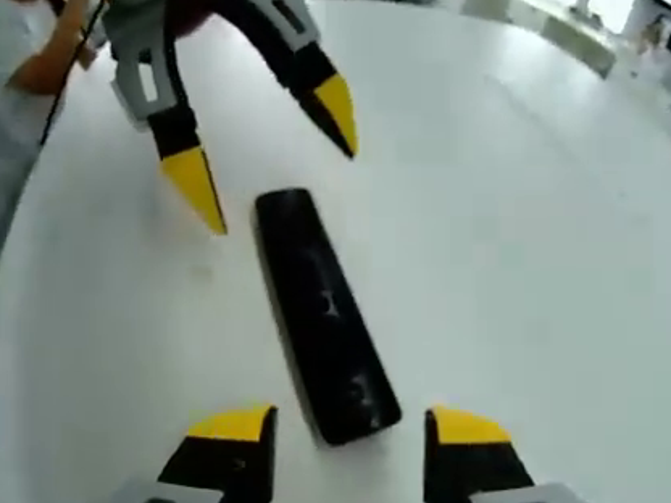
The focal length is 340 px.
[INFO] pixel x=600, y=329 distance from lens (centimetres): 20.4
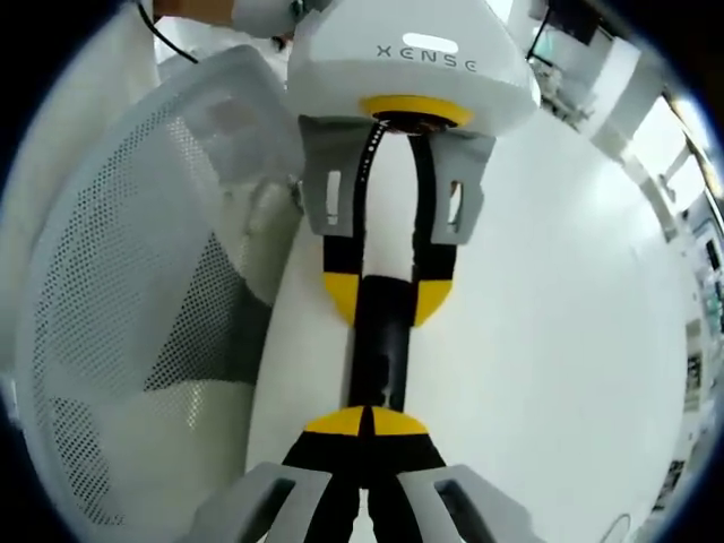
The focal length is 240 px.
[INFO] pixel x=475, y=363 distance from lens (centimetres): 17.9
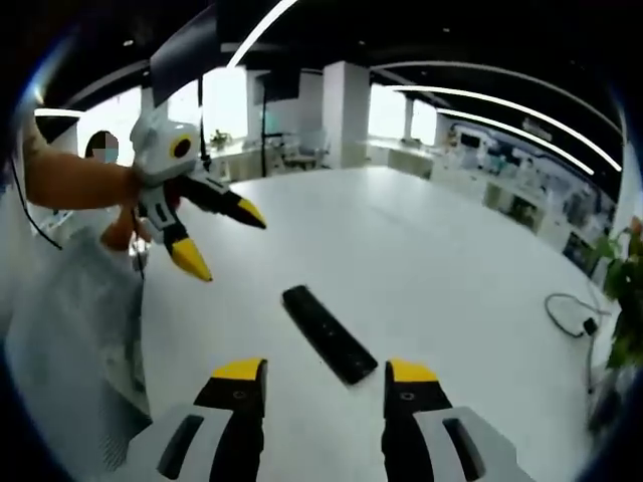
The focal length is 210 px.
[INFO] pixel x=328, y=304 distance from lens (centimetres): 29.0
